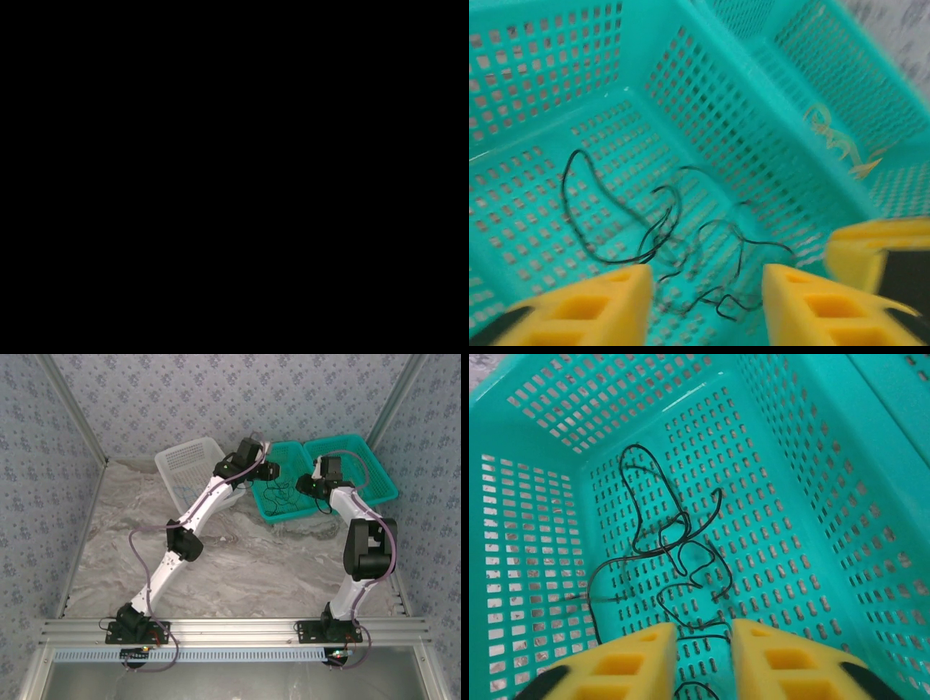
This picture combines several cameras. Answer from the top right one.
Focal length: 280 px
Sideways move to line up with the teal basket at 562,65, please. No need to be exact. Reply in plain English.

I'd say 113 mm to the left.

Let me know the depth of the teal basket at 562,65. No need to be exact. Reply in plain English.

Maybe 220 mm.

